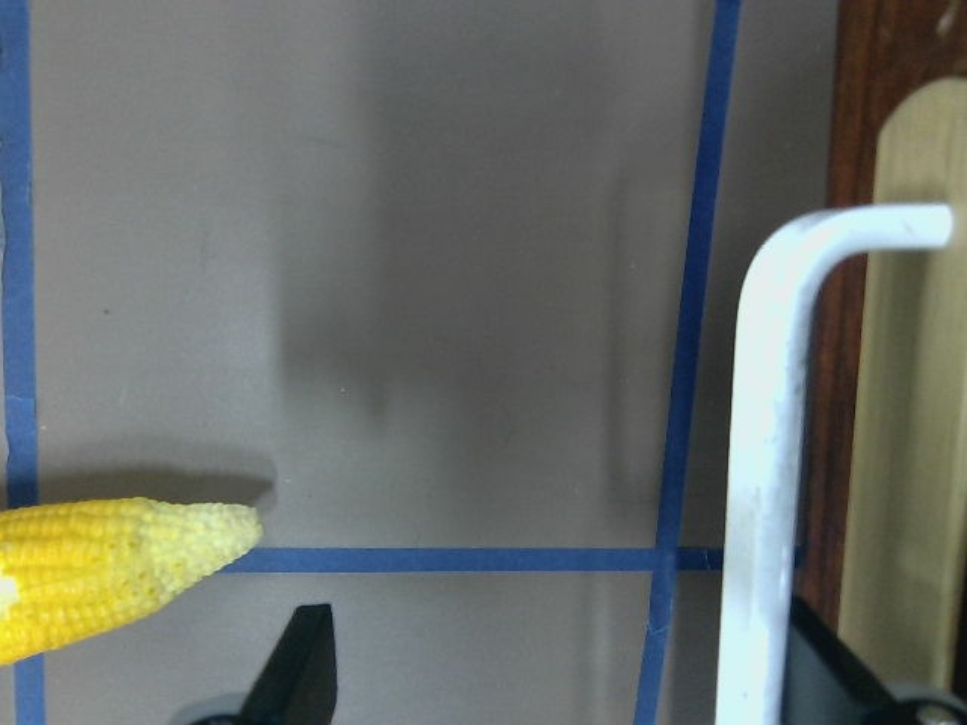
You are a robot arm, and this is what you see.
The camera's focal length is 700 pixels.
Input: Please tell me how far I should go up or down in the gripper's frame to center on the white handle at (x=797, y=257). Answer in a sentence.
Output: The up/down offset of the white handle at (x=797, y=257) from the tool axis, in the gripper's own frame, is 0.082 metres up.
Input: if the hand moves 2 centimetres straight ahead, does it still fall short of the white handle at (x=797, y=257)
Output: No.
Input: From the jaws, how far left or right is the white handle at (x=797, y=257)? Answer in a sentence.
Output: The lateral offset of the white handle at (x=797, y=257) from the gripper fingertips is 0.058 metres right.
